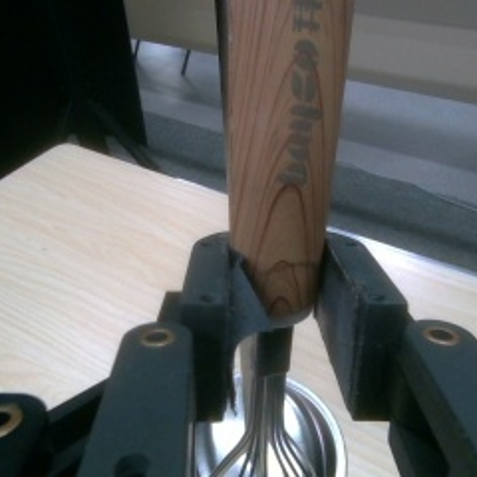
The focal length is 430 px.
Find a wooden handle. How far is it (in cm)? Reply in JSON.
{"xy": [287, 36], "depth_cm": 7.9}
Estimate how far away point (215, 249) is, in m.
0.10
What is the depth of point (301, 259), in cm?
9.5
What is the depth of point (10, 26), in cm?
117.9
